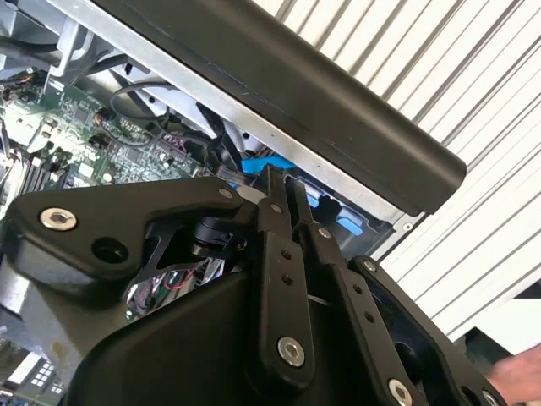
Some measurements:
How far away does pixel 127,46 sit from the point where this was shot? approximately 15cm
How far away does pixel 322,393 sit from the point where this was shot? approximately 7cm
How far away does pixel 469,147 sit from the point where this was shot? approximately 32cm
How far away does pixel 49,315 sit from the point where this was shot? approximately 6cm
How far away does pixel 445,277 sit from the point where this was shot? approximately 40cm
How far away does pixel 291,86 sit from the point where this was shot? approximately 15cm
